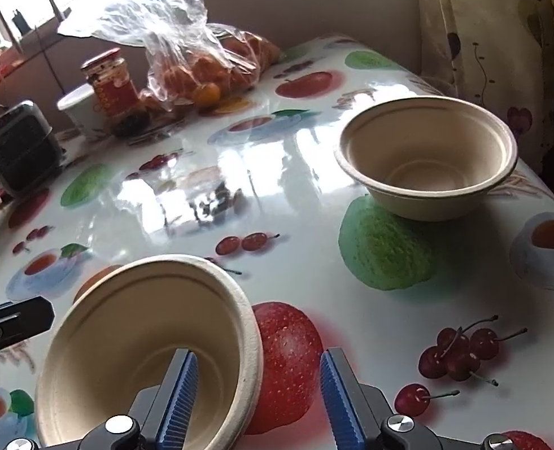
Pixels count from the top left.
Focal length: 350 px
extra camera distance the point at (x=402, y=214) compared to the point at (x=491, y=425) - 3.7 inches.
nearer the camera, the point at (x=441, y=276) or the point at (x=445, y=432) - The point at (x=445, y=432).
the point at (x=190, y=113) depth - 19.2 inches.
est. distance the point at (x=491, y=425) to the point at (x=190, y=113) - 19.8 inches.
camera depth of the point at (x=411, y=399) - 5.9 inches.
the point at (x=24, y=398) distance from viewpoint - 7.6 inches.
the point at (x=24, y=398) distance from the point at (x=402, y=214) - 12.3 inches.
